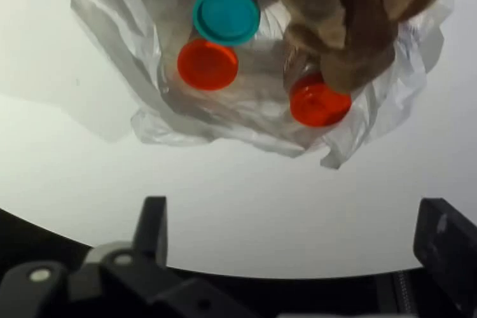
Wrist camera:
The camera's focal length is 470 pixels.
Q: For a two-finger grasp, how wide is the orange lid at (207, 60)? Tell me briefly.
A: Something like 0.051 m.
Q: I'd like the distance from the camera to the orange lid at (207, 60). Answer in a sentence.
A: It's 0.384 m away.
